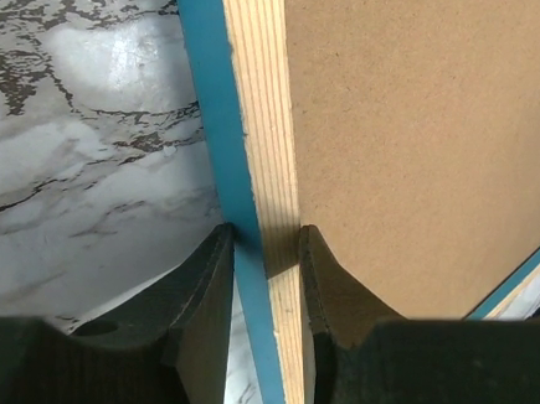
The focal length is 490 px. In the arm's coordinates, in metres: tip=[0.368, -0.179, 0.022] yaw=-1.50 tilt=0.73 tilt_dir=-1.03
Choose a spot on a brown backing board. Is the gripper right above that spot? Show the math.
Brown backing board: pixel (474, 13)
Spot straight below the gripper: (265, 235)
Offset right in the image ≈ 0.102 m
Offset up in the image ≈ 0.050 m
Image right, in the arm's axes = (cos(yaw), sin(yaw)) = (cos(-1.50), sin(-1.50)) = (0.071, -0.997)
Image up, in the arm's axes = (-sin(yaw), cos(yaw)) = (0.997, 0.071)
Move = offset right × image right + offset up × image up = 0.102 × (0.071, -0.997) + 0.050 × (0.997, 0.071) = (0.057, -0.098) m
Goal = tip + move = (0.368, -0.179) + (0.057, -0.098) = (0.425, -0.277) m
Length of the move = √(0.057² + (-0.098)²) = 0.113 m
Lined up (within 0.02 m)? 0.113 ≥ 0.02, so no
